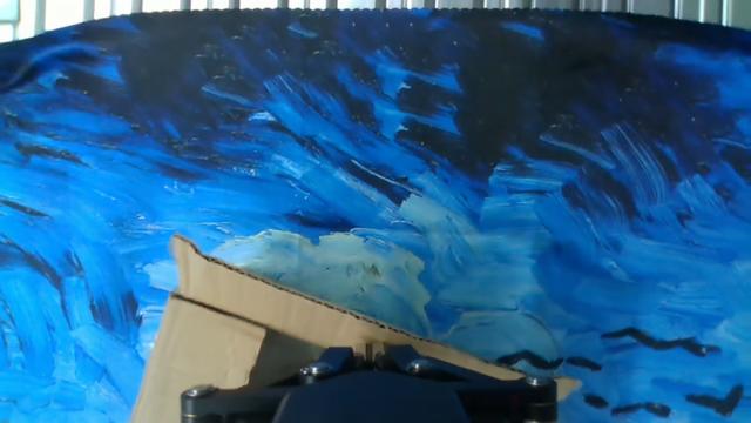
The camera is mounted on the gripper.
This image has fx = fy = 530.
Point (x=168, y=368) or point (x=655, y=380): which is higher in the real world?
point (x=168, y=368)
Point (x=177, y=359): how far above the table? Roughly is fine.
0.15m
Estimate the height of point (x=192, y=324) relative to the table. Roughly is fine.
0.16m
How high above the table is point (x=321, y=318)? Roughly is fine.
0.17m
